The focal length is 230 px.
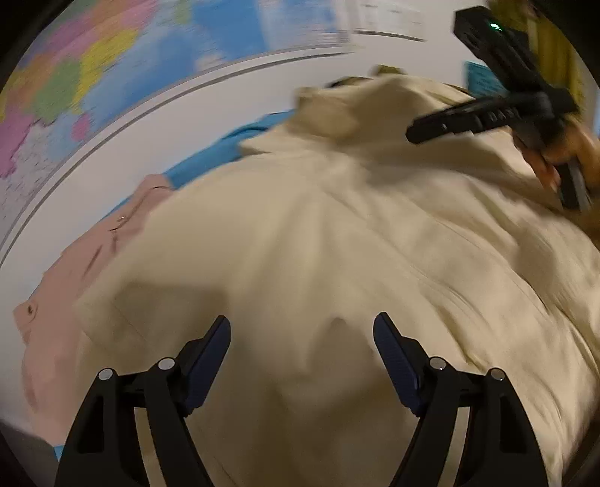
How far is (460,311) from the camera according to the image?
140mm

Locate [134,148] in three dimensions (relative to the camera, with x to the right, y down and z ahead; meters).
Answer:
(-0.229, -0.149, 0.239)

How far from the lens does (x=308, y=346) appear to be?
141 mm

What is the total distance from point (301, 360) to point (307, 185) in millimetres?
168

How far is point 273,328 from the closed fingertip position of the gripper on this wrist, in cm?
2.7

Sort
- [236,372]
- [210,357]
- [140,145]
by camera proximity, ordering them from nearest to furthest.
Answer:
[210,357] < [236,372] < [140,145]

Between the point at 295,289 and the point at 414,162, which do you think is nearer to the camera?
the point at 295,289

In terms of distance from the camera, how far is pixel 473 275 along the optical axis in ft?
0.500

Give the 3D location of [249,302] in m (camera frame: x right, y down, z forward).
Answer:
(-0.034, 0.033, 0.157)

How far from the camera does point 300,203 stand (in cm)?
21.5

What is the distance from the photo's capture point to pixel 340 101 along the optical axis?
22.9 centimetres

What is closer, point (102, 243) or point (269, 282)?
point (269, 282)

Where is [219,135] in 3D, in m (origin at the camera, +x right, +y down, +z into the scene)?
(-0.120, -0.184, 0.308)

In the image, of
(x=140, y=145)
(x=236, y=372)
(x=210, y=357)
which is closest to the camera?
(x=210, y=357)

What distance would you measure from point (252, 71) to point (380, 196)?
26.7 centimetres

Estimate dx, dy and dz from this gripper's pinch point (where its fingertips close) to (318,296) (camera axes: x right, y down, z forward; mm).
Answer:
(15, -6, 31)

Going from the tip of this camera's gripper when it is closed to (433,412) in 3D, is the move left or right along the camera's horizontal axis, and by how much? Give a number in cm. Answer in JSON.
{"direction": "right", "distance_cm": 4.0}

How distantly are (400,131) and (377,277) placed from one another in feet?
0.621

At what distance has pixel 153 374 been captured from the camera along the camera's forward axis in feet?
0.201

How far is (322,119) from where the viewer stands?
9.84 inches

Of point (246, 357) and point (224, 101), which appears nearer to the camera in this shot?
point (246, 357)

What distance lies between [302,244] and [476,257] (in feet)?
0.517

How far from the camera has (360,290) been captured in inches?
6.39

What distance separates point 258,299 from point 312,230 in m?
0.075

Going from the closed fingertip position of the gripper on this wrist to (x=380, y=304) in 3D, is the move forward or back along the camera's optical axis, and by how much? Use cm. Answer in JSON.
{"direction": "forward", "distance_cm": 2.4}

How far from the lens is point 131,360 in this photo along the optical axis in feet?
0.433

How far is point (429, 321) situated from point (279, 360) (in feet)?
0.353
